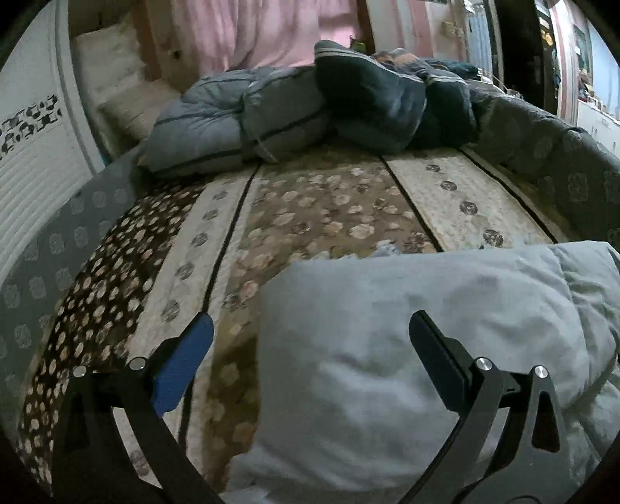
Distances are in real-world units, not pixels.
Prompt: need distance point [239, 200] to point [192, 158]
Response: Around 14 in, point to point.

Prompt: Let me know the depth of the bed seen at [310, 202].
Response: About 22 in from the camera.

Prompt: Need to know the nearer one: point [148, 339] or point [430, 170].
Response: Looks like point [148, 339].

